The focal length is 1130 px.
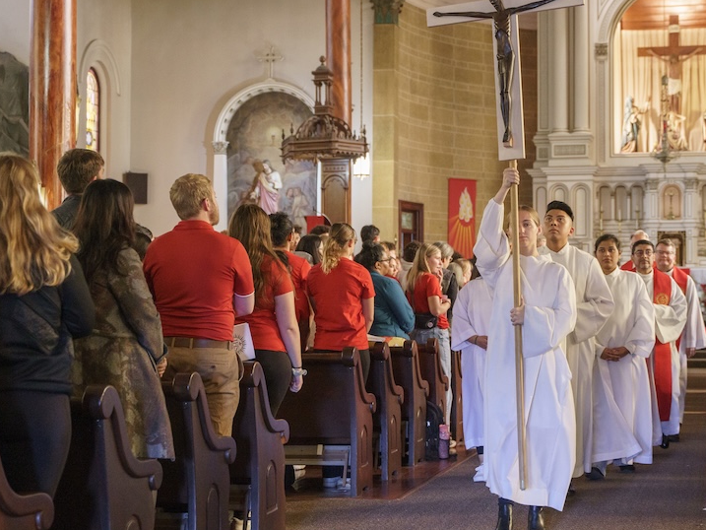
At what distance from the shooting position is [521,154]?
5.69 m

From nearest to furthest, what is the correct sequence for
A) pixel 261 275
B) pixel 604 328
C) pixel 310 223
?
1. pixel 261 275
2. pixel 604 328
3. pixel 310 223

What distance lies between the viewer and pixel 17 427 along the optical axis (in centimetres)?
360

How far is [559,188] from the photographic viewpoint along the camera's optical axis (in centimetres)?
1920

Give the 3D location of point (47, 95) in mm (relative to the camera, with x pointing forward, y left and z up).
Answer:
(9334, 2463, 1374)

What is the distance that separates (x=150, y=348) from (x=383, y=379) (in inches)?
137

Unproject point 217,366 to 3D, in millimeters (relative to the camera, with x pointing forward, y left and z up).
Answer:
(5090, 605, -456)

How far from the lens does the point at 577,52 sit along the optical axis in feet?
63.4

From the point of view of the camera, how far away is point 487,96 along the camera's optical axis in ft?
66.9

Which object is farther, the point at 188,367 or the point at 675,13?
the point at 675,13

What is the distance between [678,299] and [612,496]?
9.12 feet

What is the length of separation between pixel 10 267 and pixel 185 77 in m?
15.9

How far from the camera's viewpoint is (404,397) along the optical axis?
828 cm

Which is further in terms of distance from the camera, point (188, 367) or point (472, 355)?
point (472, 355)

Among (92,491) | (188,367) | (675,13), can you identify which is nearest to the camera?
(92,491)

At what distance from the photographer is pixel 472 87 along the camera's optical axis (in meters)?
20.2

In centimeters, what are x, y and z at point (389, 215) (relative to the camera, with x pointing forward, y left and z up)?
(1803, -58, 79)

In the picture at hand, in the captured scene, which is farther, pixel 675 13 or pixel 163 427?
pixel 675 13

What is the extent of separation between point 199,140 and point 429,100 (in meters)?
3.98

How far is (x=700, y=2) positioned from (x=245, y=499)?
16959 millimetres

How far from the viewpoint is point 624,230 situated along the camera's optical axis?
63.7 feet

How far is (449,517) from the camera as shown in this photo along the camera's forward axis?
251 inches

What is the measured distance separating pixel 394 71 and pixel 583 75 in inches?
137
